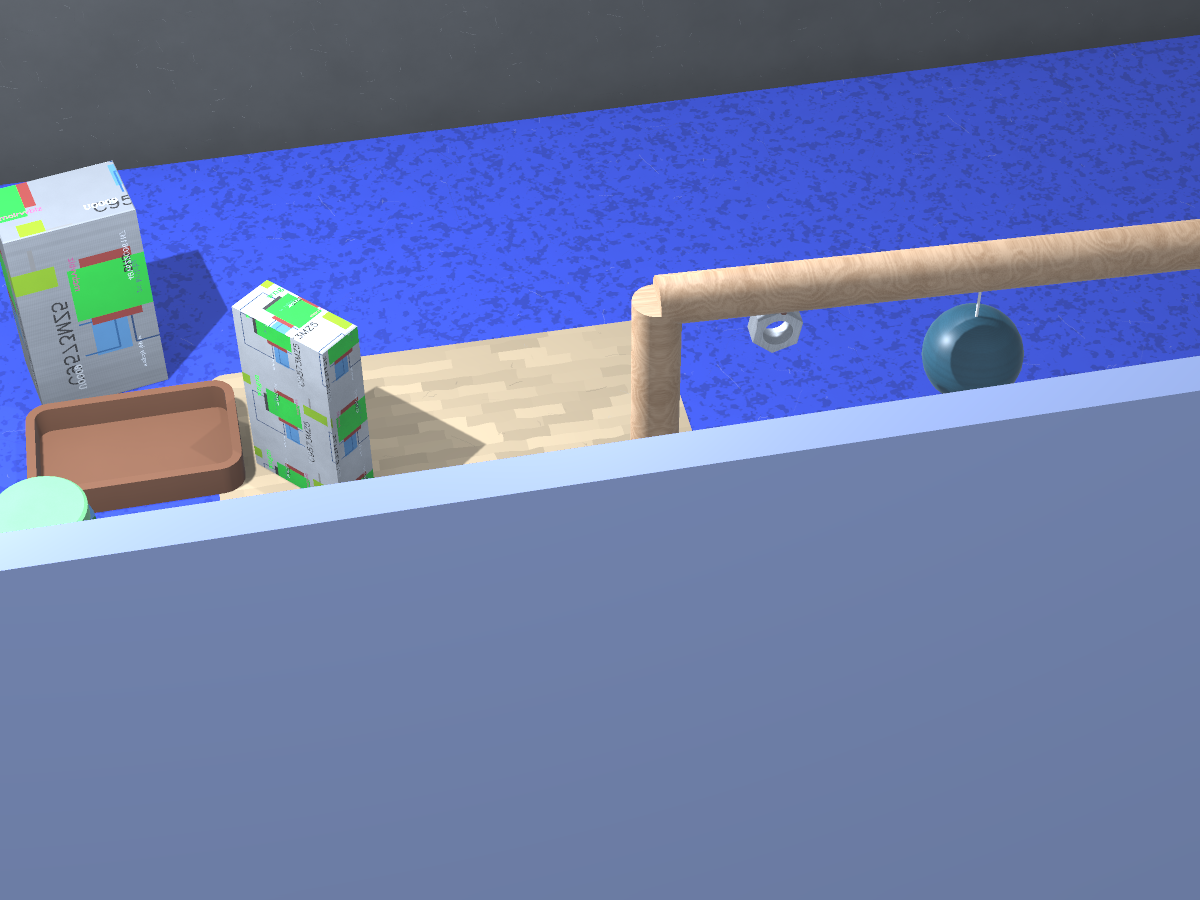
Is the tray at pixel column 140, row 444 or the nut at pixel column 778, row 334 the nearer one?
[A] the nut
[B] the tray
[A]

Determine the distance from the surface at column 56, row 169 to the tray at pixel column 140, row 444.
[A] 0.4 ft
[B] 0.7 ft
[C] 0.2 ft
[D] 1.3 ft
[D]

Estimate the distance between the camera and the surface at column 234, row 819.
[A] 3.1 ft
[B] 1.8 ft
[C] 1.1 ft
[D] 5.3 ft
[A]

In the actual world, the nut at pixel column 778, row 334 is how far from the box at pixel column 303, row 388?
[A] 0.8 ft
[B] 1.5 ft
[B]

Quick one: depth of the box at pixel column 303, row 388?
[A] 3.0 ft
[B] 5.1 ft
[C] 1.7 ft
[B]

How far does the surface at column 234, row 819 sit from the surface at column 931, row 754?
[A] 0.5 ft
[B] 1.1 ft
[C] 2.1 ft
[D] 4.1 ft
[B]

